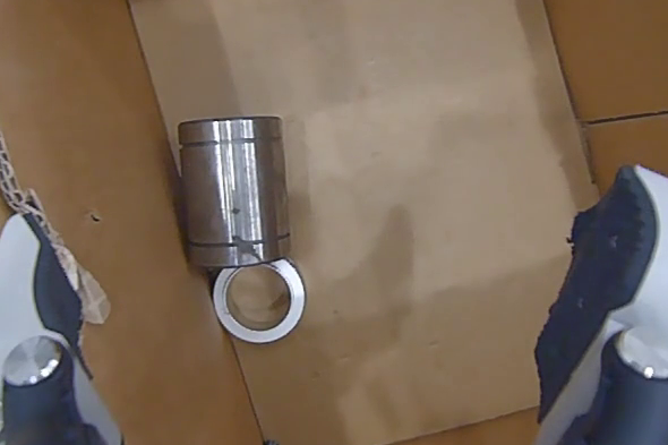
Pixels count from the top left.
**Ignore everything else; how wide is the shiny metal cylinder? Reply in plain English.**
The physical width of the shiny metal cylinder comes out to 0.049m.

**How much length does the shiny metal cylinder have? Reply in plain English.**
From one end to the other, the shiny metal cylinder is roughly 0.068m.

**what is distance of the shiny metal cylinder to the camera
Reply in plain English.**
The z-distance from the camera to the shiny metal cylinder is 0.252m.

